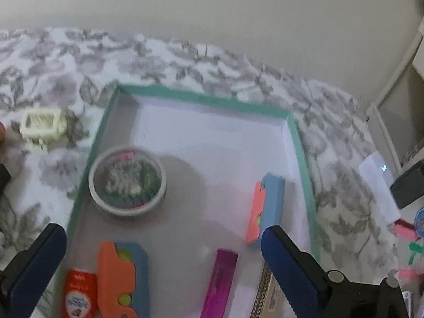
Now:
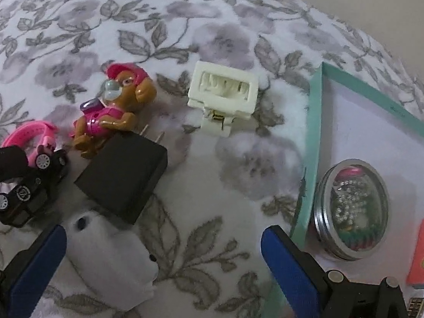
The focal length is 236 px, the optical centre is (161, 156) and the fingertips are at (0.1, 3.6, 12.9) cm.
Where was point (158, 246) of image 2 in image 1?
[5, 225]
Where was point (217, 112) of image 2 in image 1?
[33, 139]
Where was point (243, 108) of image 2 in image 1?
[49, 132]
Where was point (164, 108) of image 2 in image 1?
[13, 142]
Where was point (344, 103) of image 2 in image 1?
[150, 109]
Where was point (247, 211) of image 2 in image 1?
[56, 197]
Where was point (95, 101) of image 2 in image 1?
out of view
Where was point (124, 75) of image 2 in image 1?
out of view
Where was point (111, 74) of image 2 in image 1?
out of view
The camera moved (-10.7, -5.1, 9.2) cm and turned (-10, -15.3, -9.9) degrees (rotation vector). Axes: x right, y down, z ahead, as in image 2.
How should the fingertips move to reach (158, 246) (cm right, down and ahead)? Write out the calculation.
In image 1: (5, 225)
Lens distortion: large, but it mostly cancels out here
With the camera's turn undone = (5, 225) rotated by (10, 15.3, 9.9) degrees = (81, 158)
Parallax in y = 158 - 246 = -88 px
Pixels from centre = 158 - 156 = 2 px
Depth = (focal length · move down - pixels from centre · move ahead) / parallax = (236 · (-5.1) - 2 · 9.2) / (-88) = (-1203.6 - 18.4) / (-88) = -1222 / (-88) = 13.9 cm
Right of the camera ≈ -0.2 cm
Down from the camera ≈ 5.6 cm
Offset = (right, down, depth) - fingertips = (-0.2, 5.6, 13.9) - (0.1, 3.6, 12.9) = (-0.3, 2.0, 1.0) cm
Between the fingers? no
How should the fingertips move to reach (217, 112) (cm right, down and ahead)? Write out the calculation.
In image 1: (33, 139)
Lens distortion: too large to triangulate
Estimated depth ≈ 16.4 cm
Right of the camera ≈ 4.0 cm
Down from the camera ≈ -3.2 cm
Offset = (right, down, depth) - fingertips = (4.0, -3.2, 16.4) - (0.1, 3.6, 12.9) = (3.9, -6.8, 3.5) cm
Between the fingers? no
